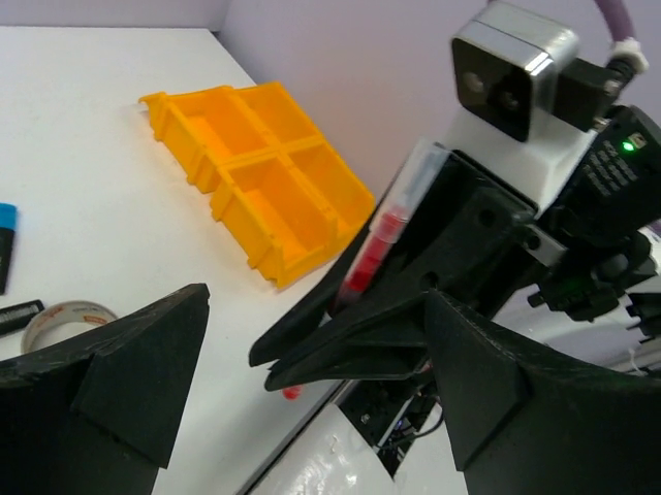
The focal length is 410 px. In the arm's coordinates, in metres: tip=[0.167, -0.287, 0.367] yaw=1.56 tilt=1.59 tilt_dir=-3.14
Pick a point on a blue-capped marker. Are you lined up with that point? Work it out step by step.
Blue-capped marker: pixel (7, 210)
Spot straight below the gripper: (266, 341)
Error right in the image ≈ -0.200 m
Error up in the image ≈ 0.228 m
Image right, in the arm's axes = (cos(yaw), sin(yaw)) = (cos(1.56), sin(1.56)) = (0.011, 1.000)
Image up, in the arm's axes = (-sin(yaw), cos(yaw)) = (-1.000, 0.011)
Move = error right × image right + error up × image up = -0.200 × (0.011, 1.000) + 0.228 × (-1.000, 0.011) = (-0.230, -0.197) m
Target = tip + move = (0.167, -0.287) + (-0.230, -0.197) = (-0.063, -0.484) m
Length of the move = √((-0.230)² + (-0.197)²) = 0.303 m
Lined up (within 0.02 m)? 0.303 ≥ 0.02, so no
